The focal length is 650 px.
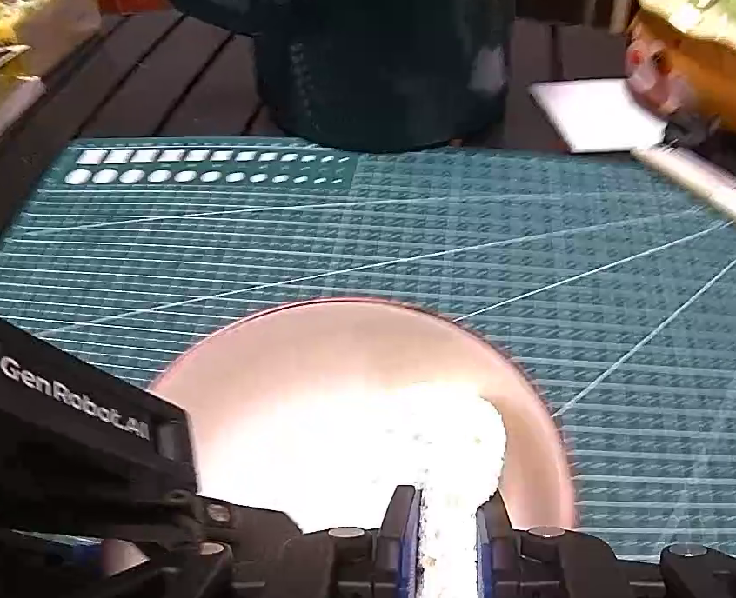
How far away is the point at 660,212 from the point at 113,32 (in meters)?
0.44

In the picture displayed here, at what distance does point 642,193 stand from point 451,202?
0.328 ft

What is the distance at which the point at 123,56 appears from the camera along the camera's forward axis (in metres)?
0.45

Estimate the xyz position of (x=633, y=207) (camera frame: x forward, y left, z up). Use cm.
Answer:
(30.1, -13.1, 4.8)

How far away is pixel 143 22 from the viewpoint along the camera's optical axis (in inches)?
19.33

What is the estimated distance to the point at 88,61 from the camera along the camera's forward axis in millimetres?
449

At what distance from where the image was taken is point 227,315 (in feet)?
0.89

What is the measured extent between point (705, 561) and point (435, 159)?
0.28 m

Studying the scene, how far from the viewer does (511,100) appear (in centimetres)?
37.4

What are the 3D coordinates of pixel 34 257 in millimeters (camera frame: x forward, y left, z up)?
(304, 174, 24)

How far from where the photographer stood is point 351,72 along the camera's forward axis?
313 millimetres

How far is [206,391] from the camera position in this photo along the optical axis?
173 mm

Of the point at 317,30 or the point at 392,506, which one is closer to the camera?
the point at 392,506

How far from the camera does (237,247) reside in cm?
29.6

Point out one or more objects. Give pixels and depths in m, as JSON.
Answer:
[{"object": "soft sponge", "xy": [450, 468], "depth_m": 0.124}]

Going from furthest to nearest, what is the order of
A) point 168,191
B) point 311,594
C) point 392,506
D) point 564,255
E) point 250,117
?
1. point 250,117
2. point 168,191
3. point 564,255
4. point 392,506
5. point 311,594

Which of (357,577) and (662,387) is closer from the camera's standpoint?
(357,577)

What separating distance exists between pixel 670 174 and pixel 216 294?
0.774ft
